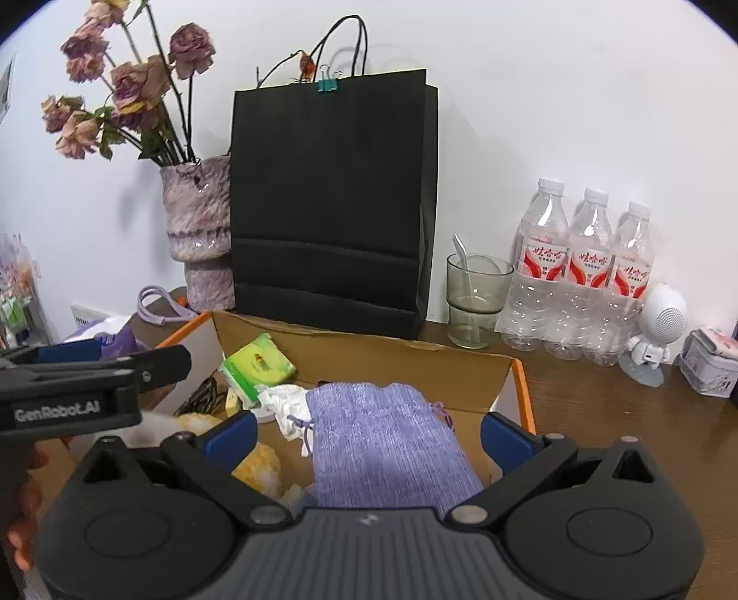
Q: distance from the purple pouch seen at 388,443 to the spot at 605,456 (cm)? Just the number.
A: 14.7
Q: Which is at a greater distance from the camera, the spot at 410,297 or the purple pouch seen at 388,443?
A: spot at 410,297
Q: From where this photo was taken, how far away is the cardboard box seen at 415,364 (cm)? Just the number.
A: 32.0
Q: How far does the camera sit from the tabletop seen at 622,415 (cm)? Just the number.
A: 31.8
Q: The spot at 152,228 — depth (cm)? Just the number.
A: 61.4
